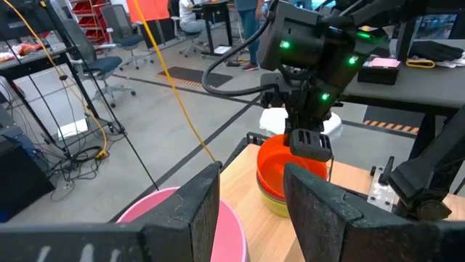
end-effector offset to the pink bowl located at (229, 243) (meters; use signs: + is right and up and forward): (-0.016, -0.165, +0.123)
end effector lateral offset to the orange bowl located at (275, 156) (meters; positive means right): +0.061
tool tip to the orange bowl located at (275, 156) along axis (meters): 0.285
